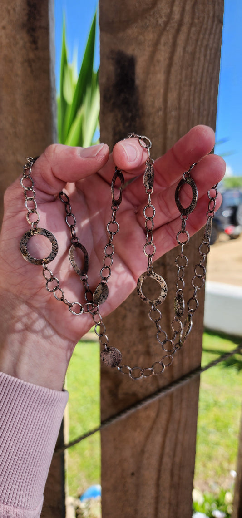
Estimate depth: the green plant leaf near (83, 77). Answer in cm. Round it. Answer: 97 centimetres
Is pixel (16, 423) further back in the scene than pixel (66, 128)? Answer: No
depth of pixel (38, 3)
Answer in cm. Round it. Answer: 69 centimetres
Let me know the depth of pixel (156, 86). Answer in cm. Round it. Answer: 67 centimetres
